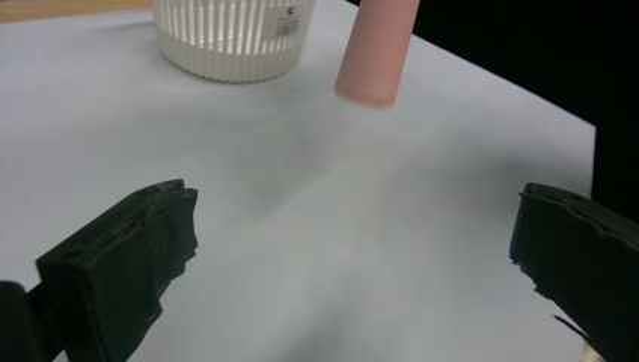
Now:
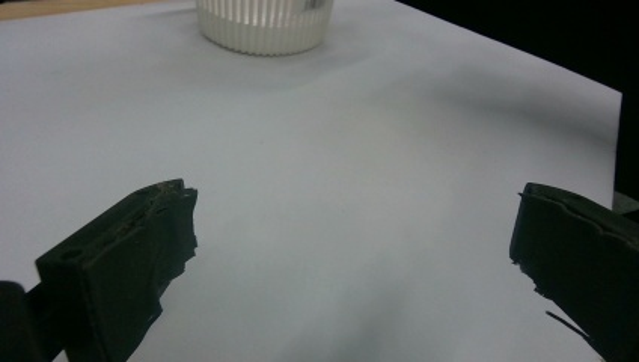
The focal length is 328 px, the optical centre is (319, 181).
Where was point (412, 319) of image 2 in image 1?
out of view
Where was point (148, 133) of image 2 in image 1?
[83, 188]
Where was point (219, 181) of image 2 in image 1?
hidden
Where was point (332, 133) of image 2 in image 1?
[299, 183]
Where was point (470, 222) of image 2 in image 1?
[445, 295]
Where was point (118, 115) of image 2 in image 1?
[47, 163]
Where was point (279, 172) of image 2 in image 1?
[236, 238]
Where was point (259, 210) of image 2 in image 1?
[209, 292]
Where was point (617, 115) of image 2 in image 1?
[590, 154]
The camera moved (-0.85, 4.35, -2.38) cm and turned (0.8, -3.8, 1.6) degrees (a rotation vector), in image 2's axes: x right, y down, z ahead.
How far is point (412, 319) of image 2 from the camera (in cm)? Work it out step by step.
Same point in image 1: out of view, so can't triangulate
Depth by eye ≈ 16.2 cm
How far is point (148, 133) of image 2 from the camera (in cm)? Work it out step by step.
Same point in image 1: (83, 188)
Lens distortion: small
Without the rotation = (83, 188) rotated by (-0.8, 3.8, -1.6) degrees = (115, 198)
Parallax in y = 198 − 133 = 65 px
Pixels from centre = 198 − 181 = 17 px
Depth = (focal length × move down − pixels from centre × move ahead) / parallax = (328 × 4.35 − 17 × (-2.38)) / 65 = (1426.8 − (-40.46)) / 65 = 1467.26 / 65 = 22.6 cm
